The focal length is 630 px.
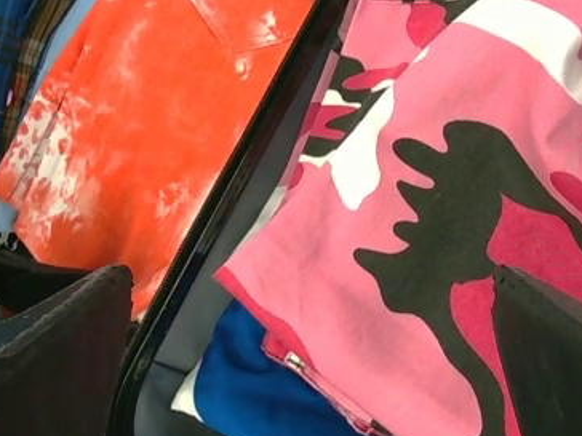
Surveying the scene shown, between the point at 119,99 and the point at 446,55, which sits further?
the point at 119,99

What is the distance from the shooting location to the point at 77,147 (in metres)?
0.50

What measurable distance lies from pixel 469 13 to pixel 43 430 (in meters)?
0.24

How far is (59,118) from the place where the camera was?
50.3cm

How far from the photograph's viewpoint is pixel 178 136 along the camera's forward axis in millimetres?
456

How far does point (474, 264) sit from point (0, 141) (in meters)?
0.39

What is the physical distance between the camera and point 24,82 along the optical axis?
49.8 cm

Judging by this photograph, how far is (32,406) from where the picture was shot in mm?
100

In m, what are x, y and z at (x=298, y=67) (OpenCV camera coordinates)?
(0.004, -0.080, 0.333)

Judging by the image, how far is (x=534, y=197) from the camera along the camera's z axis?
0.28m

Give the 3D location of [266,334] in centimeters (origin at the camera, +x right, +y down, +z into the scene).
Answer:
(-1.4, 6.5, 35.4)

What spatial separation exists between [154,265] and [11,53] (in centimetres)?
19.7

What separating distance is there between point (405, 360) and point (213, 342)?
0.13 metres

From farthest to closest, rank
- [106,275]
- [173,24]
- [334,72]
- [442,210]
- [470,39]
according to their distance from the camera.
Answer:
[173,24] → [334,72] → [442,210] → [470,39] → [106,275]

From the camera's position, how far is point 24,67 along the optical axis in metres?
0.49

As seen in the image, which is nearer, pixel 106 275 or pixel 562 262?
pixel 106 275

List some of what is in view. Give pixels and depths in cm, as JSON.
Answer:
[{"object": "pink camouflage garment", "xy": [566, 126], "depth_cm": 24.2}]

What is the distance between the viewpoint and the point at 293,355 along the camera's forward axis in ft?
1.10
